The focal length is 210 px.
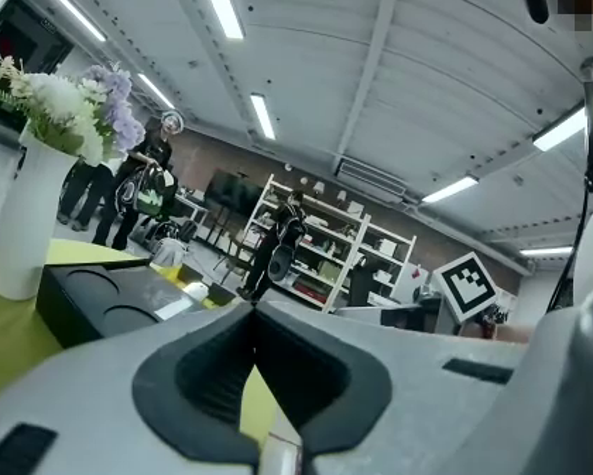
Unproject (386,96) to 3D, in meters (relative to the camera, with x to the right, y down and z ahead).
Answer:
(1.146, -1.604, 2.194)

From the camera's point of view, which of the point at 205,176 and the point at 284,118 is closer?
the point at 284,118

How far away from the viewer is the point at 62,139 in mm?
147

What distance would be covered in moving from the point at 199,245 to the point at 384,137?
4.002 metres

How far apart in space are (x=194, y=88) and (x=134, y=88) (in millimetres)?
1441

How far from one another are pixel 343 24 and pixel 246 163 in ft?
11.312

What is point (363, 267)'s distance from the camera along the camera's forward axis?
2031 millimetres

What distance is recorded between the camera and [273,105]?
10.774 ft

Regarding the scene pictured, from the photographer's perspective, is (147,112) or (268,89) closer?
(268,89)

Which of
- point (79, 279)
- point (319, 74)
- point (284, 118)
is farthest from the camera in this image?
point (284, 118)

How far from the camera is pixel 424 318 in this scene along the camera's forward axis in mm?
235

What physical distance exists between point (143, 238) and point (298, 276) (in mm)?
2859

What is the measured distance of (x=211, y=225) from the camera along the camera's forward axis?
4.413 metres

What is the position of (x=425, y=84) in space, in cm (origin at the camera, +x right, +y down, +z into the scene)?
(142.4, -148.3, 177.4)

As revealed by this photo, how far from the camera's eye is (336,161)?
4.101 meters

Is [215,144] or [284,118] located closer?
[284,118]

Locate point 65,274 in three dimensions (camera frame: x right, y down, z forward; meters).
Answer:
(-0.317, 0.072, 0.198)

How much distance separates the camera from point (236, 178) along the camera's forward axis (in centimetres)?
437.2

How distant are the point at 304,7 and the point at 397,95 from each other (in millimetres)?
1400

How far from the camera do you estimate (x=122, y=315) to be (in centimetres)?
22.5

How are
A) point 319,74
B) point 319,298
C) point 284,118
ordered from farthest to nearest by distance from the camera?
point 319,298 → point 284,118 → point 319,74

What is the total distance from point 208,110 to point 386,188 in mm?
4294

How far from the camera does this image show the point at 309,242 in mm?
4278
